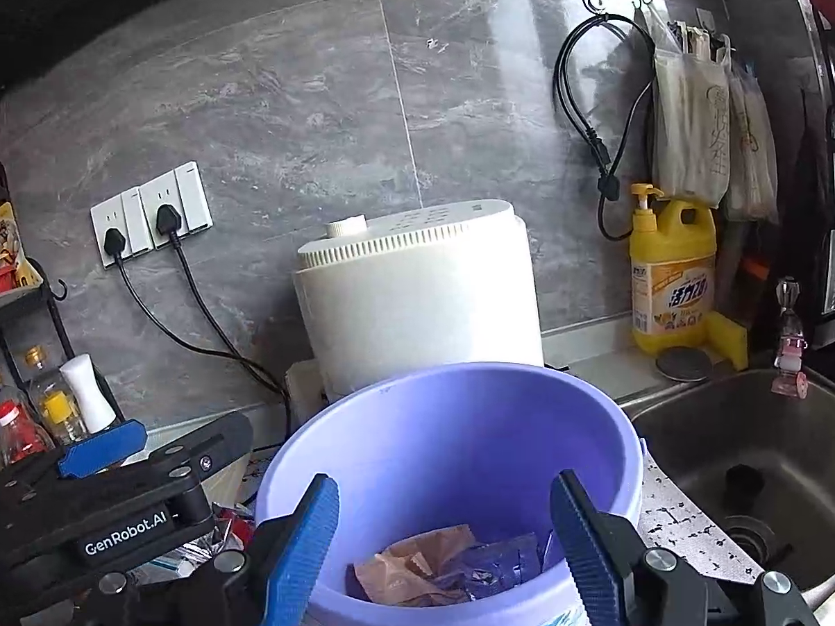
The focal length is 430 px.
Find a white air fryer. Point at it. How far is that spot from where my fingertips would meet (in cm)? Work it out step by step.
Where the fingertips would meet: pixel (445, 484), depth ≈ 12.9 cm
White air fryer: pixel (428, 287), depth ≈ 29.8 cm
Ahead = object depth - fingertip depth = 29.8 - 12.9 = 16.9 cm
Right of the fingertips ≈ -1.0 cm
Down from the fingertips ≈ -9.3 cm
Distance = sqrt(ahead^2 + right^2 + down^2) = sqrt(16.9^2 + (-1.0)^2 + (-9.3)^2) = 19.3 cm
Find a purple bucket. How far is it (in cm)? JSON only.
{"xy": [455, 443], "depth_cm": 30.3}
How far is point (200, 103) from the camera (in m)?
0.387
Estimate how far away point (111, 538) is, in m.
0.088
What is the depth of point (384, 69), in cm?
41.9
